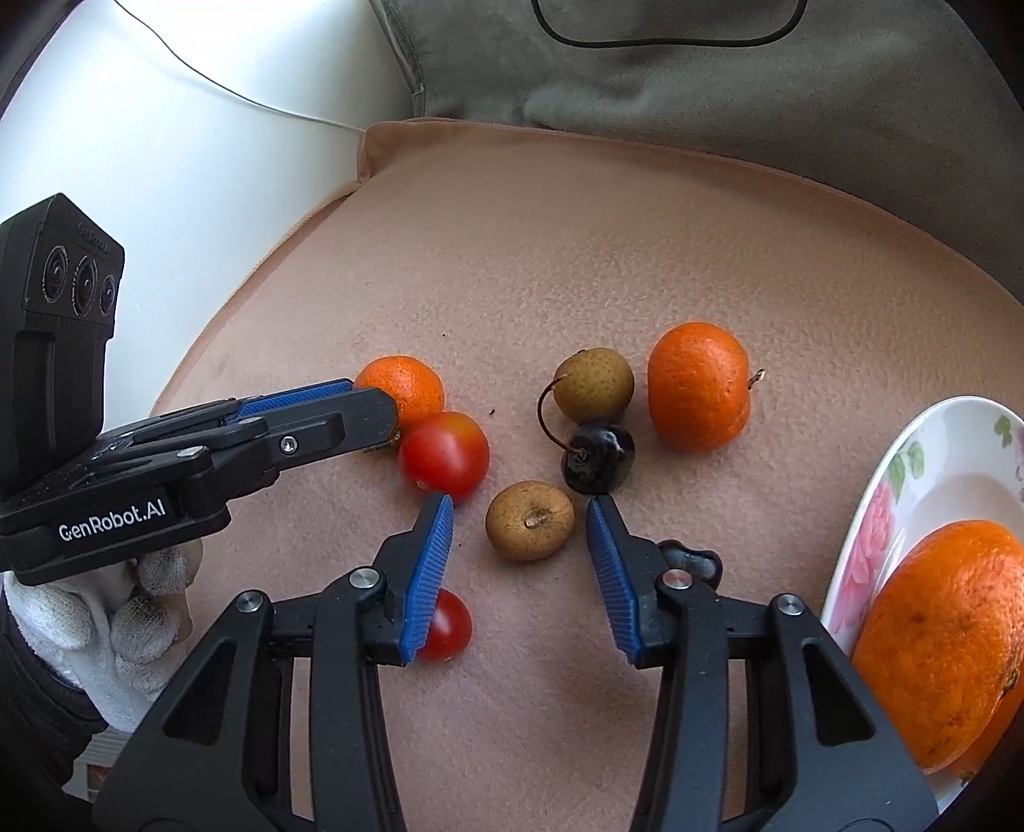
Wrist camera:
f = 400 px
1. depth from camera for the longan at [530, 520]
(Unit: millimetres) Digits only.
109
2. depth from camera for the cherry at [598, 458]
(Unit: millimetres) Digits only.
117
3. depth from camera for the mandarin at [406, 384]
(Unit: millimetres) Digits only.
140
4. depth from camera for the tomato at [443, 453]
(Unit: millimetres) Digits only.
126
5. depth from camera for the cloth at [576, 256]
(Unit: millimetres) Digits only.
186
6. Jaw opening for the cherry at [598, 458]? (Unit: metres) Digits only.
0.020
